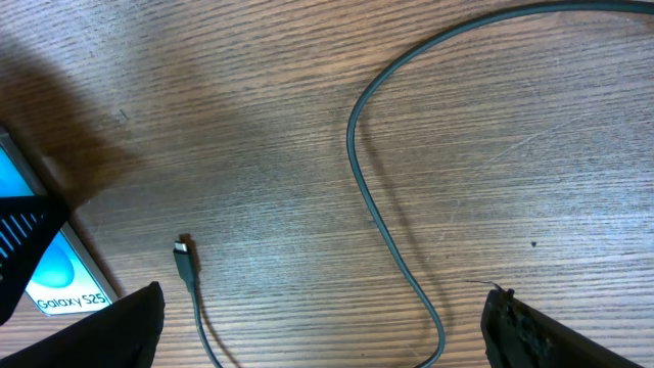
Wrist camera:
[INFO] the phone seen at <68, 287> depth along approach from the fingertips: 0.110 metres
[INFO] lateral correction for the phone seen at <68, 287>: left
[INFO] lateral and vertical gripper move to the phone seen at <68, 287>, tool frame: left: 0.183 metres, down: 0.095 metres
